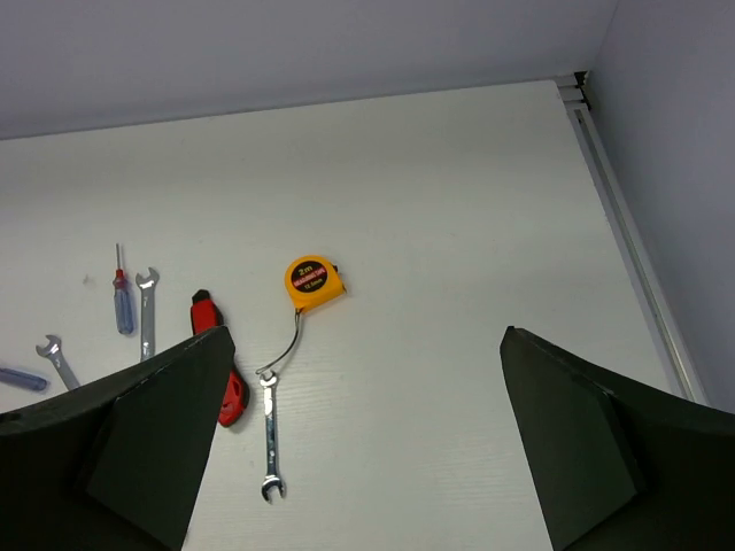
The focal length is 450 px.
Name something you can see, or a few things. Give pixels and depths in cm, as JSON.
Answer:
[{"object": "wrench", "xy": [270, 441], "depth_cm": 42.8}, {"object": "metal rail", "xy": [626, 230], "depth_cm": 51.2}, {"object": "tape measure", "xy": [312, 281], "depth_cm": 48.3}]

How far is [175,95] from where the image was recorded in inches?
25.13

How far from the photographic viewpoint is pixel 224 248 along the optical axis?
21.17 inches

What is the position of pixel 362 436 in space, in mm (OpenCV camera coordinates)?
(-1, 153, 424)

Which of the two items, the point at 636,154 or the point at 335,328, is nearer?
the point at 335,328

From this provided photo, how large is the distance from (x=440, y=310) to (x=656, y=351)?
21.2cm

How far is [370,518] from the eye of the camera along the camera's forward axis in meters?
0.391

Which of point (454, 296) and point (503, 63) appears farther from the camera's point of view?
point (503, 63)

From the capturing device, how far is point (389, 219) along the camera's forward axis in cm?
53.6

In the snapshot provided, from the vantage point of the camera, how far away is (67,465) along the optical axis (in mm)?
70

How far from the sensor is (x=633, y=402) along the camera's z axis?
0.265 ft

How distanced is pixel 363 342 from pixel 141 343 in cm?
24.1

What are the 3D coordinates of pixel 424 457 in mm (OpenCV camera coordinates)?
(55, 167, 410)

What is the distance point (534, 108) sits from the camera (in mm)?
599

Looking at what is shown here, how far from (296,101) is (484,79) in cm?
27.0

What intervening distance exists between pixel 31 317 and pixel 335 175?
0.395 metres

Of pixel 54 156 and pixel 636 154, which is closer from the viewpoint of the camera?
pixel 636 154

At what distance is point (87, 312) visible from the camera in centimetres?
51.4
